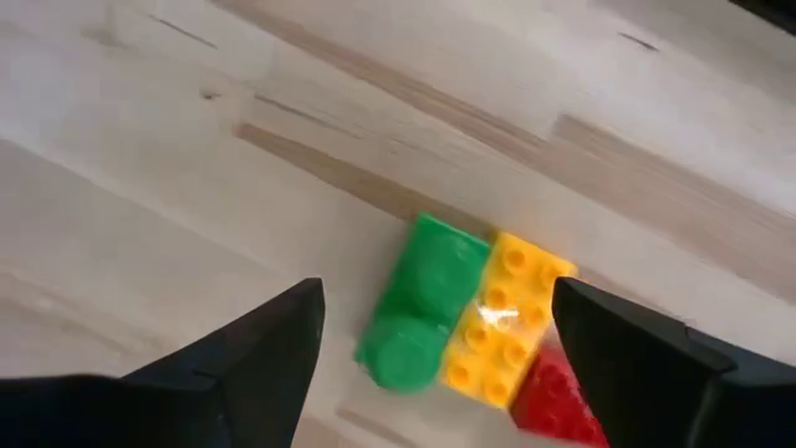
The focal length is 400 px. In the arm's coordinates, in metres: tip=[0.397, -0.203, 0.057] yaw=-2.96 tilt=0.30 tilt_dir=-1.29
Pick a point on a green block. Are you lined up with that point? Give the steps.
Green block: pixel (417, 316)
Going straight down, the gripper lands at: (439, 275)
Error right in the image ≈ -0.007 m
Error up in the image ≈ -0.016 m
Image right, in the arm's axes = (cos(yaw), sin(yaw)) = (cos(-2.96), sin(-2.96)) = (-0.984, -0.181)
Image up, in the arm's axes = (-sin(yaw), cos(yaw)) = (0.181, -0.984)
Move = error right · image right + error up · image up = -0.007 · (-0.984, -0.181) + (-0.016) · (0.181, -0.984) = (0.004, 0.017) m
Goal = tip + move = (0.397, -0.203) + (0.004, 0.017) = (0.401, -0.186) m
Length of the move = √(0.004² + 0.017²) = 0.017 m
Lined up (within 0.02 m)? 0.017 < 0.02, so yes
